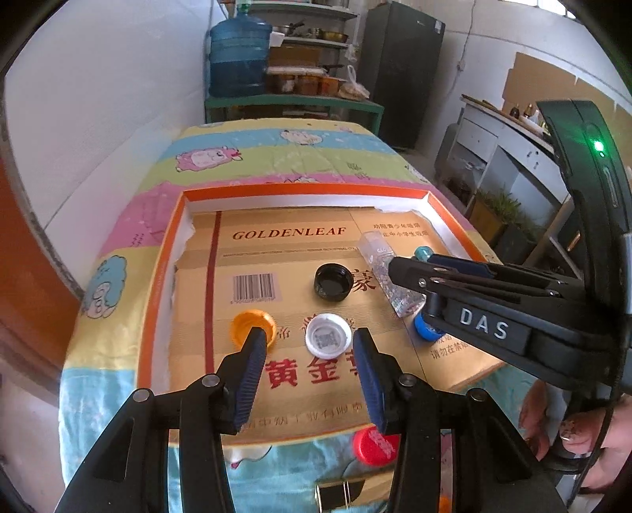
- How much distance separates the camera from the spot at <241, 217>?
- The distance from the camera to the spot at <241, 217> is 24.7 cm.
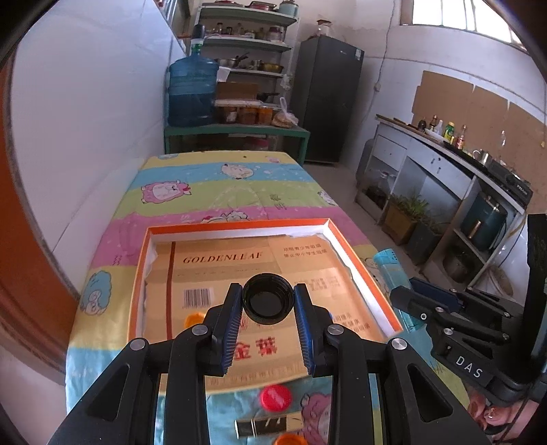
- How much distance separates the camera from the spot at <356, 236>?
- The distance from the camera to the spot at <356, 236> is 39.5 cm.
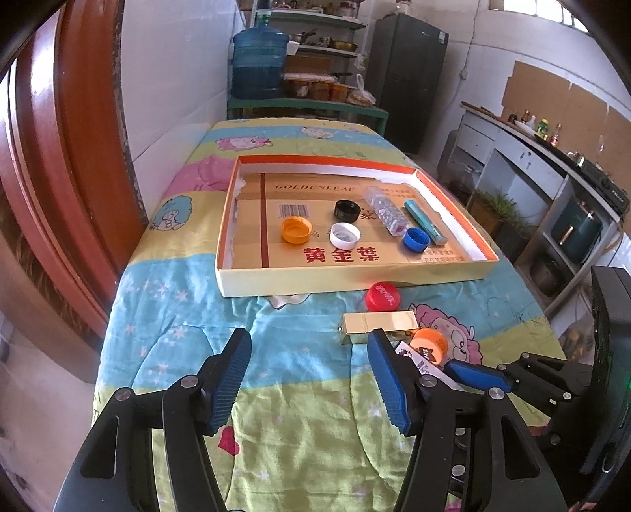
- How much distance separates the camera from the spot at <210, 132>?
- The distance from the camera to the spot at <210, 132> is 52.4 cm.
